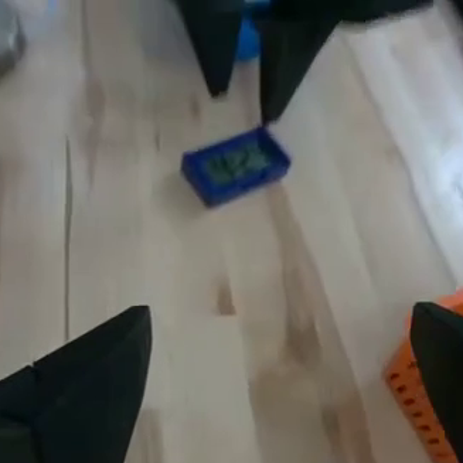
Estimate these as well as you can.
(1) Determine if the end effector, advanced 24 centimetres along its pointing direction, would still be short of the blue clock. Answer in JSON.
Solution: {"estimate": false}
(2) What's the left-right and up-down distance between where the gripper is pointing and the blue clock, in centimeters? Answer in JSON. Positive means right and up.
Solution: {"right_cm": -2.2, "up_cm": 0.5}
